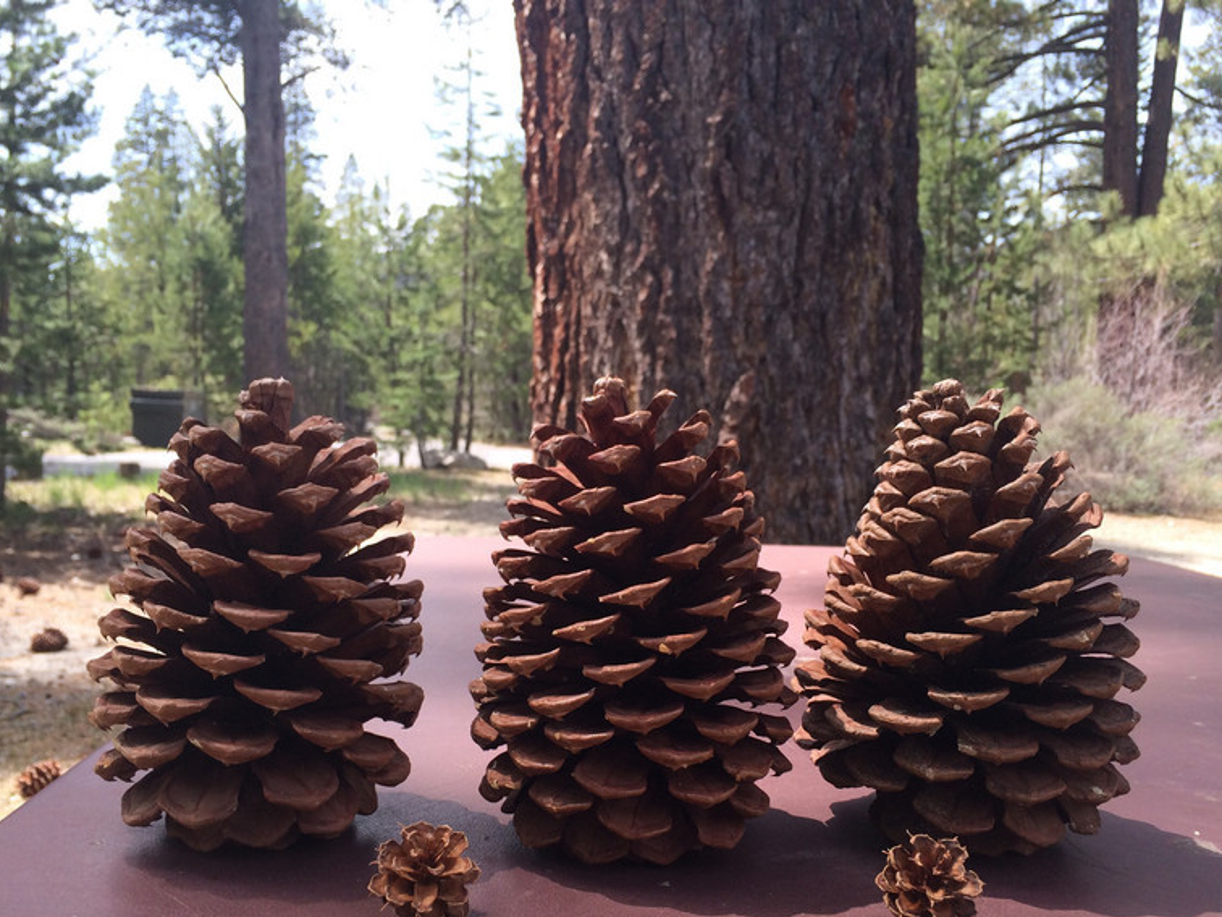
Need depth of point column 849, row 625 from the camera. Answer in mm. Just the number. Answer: 576
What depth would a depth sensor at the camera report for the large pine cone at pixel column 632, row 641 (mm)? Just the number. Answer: 563
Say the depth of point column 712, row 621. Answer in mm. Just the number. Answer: 565
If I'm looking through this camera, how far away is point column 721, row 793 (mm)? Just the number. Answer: 555
